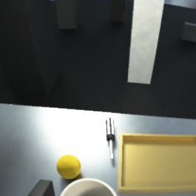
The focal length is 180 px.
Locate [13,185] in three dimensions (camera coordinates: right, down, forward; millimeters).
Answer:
(-151, 147, 275)

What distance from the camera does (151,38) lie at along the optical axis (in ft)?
4.315

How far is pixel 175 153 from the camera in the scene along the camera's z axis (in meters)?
0.301

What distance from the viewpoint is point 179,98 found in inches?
58.03

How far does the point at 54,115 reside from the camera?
38.7cm

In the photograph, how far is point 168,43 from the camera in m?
2.218

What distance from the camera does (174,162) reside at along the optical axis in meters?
0.289

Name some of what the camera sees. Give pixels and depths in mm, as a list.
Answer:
- ball [69,166]: 261 mm
- tray [163,163]: 290 mm

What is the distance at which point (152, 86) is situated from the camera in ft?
5.253

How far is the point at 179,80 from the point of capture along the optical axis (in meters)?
1.656

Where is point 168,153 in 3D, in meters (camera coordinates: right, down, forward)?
(0.125, 0.099, 0.303)
